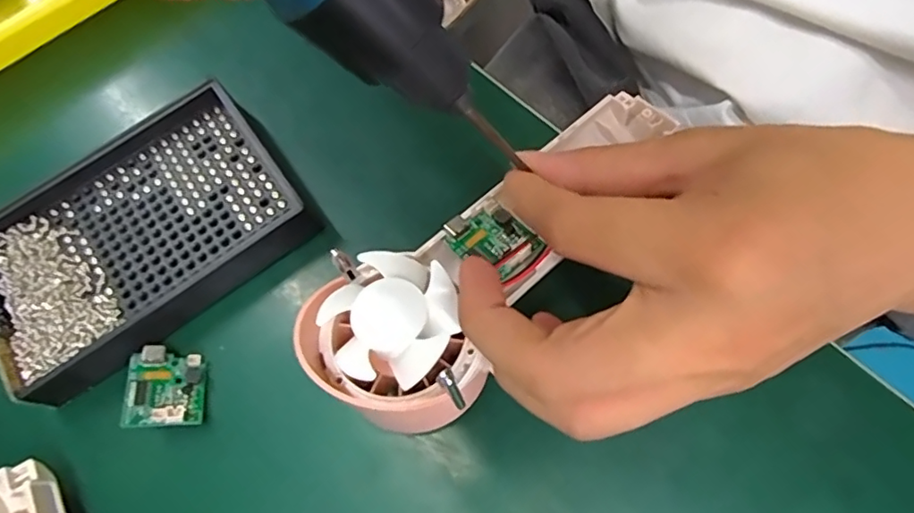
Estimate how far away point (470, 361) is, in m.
0.20
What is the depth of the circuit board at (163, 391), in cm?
22.8
